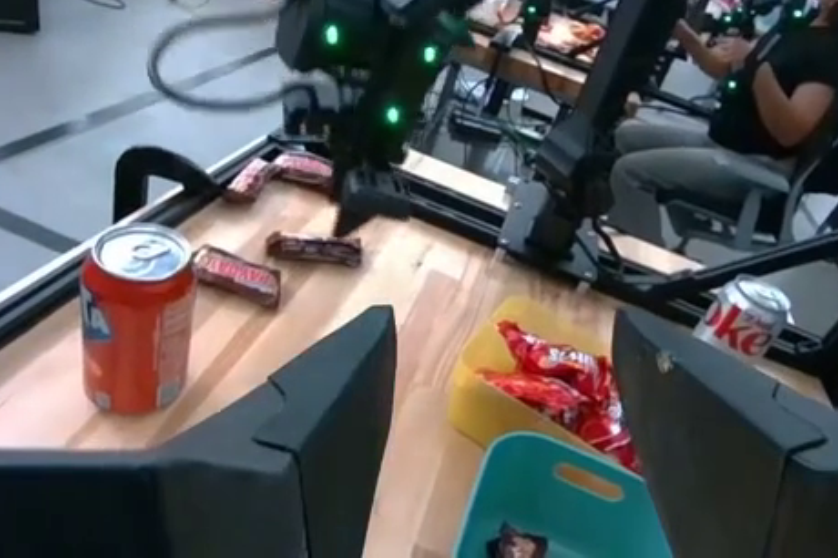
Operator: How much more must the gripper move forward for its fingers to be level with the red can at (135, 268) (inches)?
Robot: 8.8
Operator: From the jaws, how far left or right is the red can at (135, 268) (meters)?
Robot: 0.202 to the left
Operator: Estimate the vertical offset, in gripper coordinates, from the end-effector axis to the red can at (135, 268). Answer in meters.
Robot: 0.083 down
